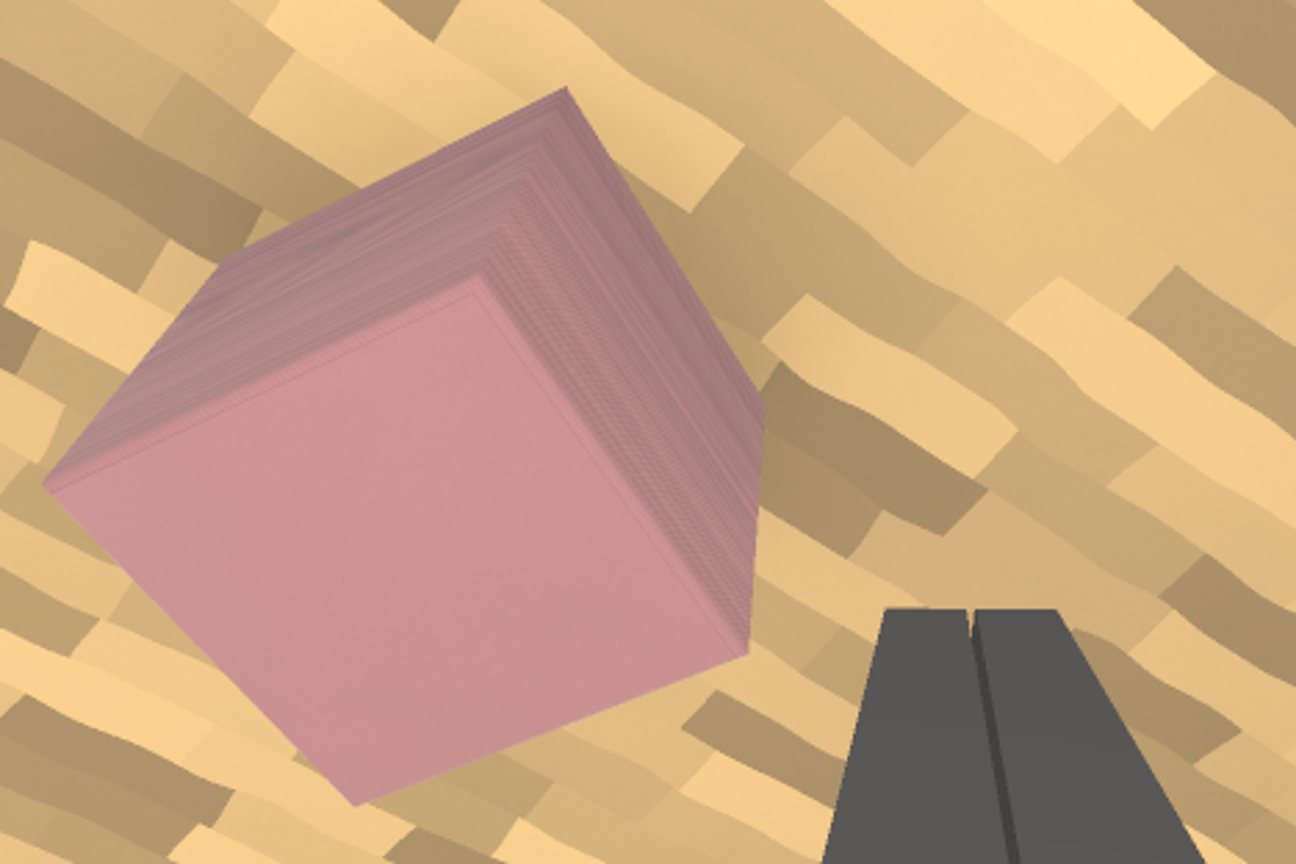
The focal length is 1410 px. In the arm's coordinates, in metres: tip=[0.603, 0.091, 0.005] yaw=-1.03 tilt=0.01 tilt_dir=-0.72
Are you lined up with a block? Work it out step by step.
Block: pixel (441, 461)
Going straight down, the gripper lands at: (905, 176)
Offset right in the picture ≈ -0.045 m
Offset up in the picture ≈ -0.008 m
Picture right, in the arm's axes = (cos(yaw), sin(yaw)) = (cos(-1.03), sin(-1.03)) = (0.515, -0.857)
Picture up, in the arm's axes = (-sin(yaw), cos(yaw)) = (0.857, 0.515)
Move = offset right · picture right + offset up · picture up = -0.045 · (0.515, -0.857) + (-0.008) · (0.857, 0.515) = (-0.030, 0.034) m
Goal = tip + move = (0.603, 0.091) + (-0.030, 0.034) = (0.573, 0.125) m
Length of the move = √((-0.030)² + 0.034²) = 0.045 m
Lined up (within 0.02 m)? 0.045 ≥ 0.02, so no
